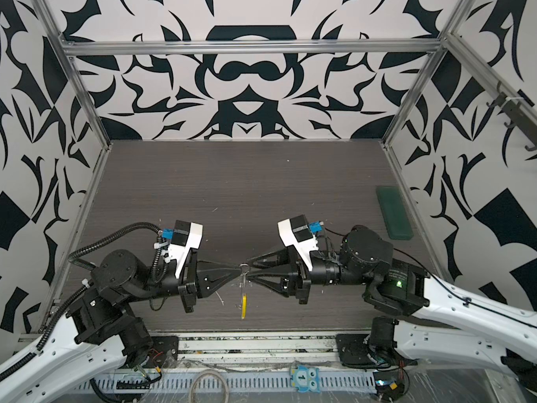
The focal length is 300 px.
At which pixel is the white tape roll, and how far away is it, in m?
(191, 394), 0.681 m
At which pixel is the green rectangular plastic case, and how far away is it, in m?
(393, 205), 1.031 m
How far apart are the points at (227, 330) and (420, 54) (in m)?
1.049
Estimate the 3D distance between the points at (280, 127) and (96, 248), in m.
0.957
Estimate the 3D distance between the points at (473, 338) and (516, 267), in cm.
29.5
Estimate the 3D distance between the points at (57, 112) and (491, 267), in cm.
126.9
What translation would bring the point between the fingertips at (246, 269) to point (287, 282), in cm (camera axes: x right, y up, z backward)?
6.7, -1.5, 2.2
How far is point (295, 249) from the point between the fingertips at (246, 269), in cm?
10.5
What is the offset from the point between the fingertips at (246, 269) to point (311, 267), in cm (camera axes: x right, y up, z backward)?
10.4, 1.6, 3.8
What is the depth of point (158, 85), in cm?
107.1
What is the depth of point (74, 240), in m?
1.006
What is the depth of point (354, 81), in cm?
107.2
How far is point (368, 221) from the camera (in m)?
1.010
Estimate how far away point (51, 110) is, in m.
0.925
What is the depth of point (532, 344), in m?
0.421
